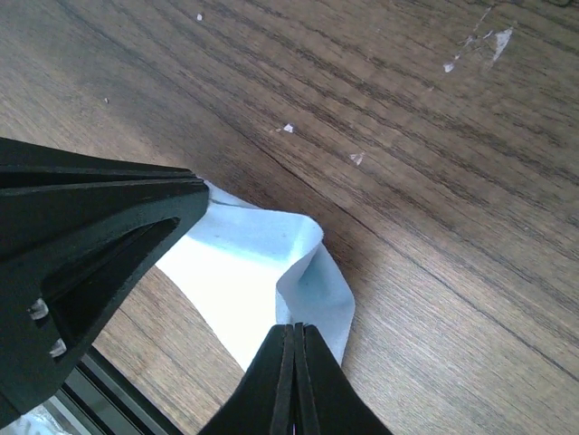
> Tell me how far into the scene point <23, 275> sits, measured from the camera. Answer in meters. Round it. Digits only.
0.07
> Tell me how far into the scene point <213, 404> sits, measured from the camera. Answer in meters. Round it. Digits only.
0.21
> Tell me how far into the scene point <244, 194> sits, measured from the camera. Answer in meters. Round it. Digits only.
0.17
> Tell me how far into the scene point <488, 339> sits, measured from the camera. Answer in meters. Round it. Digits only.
0.14
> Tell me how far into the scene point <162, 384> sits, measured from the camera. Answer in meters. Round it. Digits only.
0.22
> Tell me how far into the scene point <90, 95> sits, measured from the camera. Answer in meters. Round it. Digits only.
0.20
